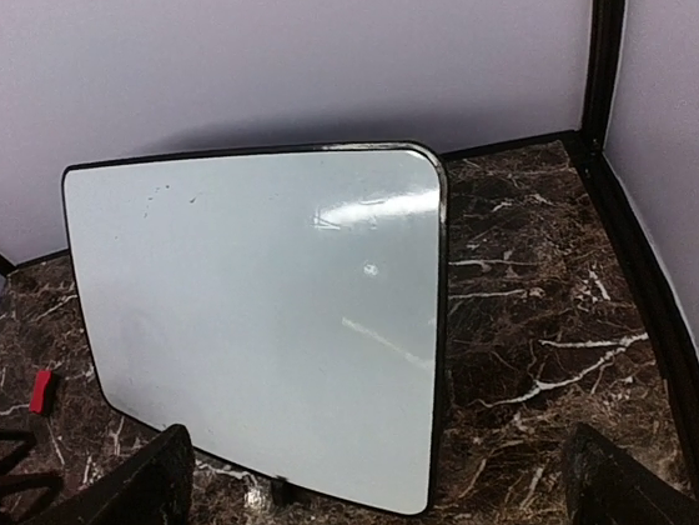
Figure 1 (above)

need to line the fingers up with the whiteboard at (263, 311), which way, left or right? Left.
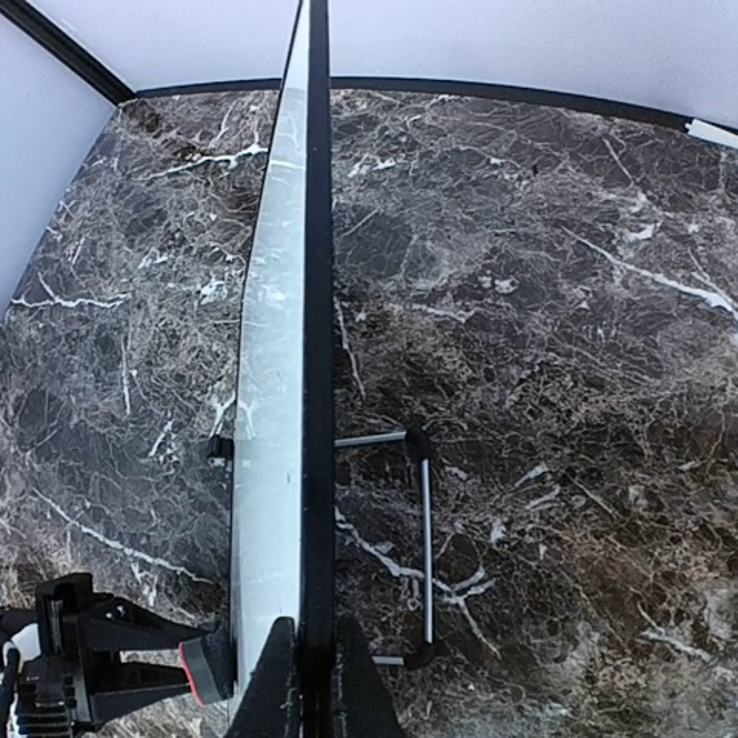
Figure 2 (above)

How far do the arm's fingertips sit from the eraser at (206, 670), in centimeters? Roughly 20.4 centimetres.
